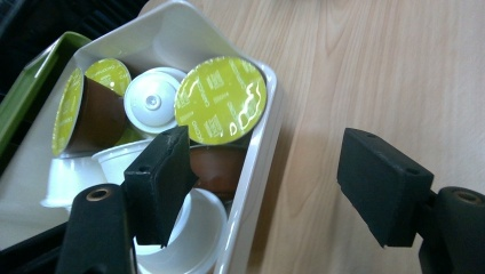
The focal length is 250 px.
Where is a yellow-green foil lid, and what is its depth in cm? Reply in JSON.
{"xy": [221, 107], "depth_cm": 13.5}
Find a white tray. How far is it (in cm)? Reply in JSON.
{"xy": [269, 114], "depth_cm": 13.2}
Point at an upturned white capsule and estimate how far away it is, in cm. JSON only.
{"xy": [191, 236], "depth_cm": 11.2}
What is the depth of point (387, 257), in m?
0.124
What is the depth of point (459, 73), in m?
0.138
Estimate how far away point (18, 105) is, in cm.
16.6
